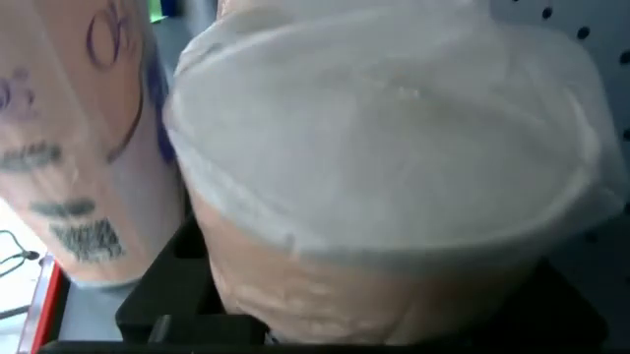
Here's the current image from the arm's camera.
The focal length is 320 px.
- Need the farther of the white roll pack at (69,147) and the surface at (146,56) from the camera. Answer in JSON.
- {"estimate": "surface at (146,56)"}
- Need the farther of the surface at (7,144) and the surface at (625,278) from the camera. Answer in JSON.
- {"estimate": "surface at (625,278)"}
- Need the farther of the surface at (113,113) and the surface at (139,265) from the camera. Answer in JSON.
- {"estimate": "surface at (139,265)"}
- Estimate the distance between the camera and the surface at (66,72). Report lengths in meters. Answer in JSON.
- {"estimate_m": 0.120}
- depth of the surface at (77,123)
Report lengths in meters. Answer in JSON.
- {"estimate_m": 0.132}
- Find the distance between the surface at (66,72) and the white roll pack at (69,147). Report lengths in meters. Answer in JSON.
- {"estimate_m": 0.033}
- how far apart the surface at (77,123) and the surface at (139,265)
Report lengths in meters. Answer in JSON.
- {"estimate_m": 0.106}
